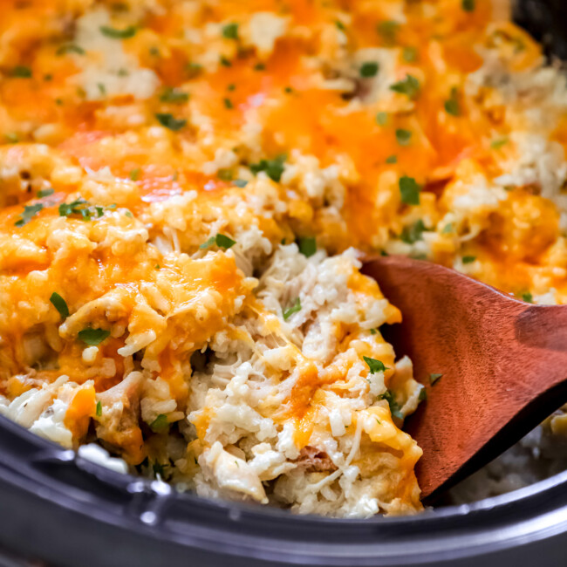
The camera's distance to the green herb flake @ (118, 32) comes out to thirty-three centimetres.
From the lens, the chopped parsley garnish @ (81, 209) is about twenty-seven centimetres away.
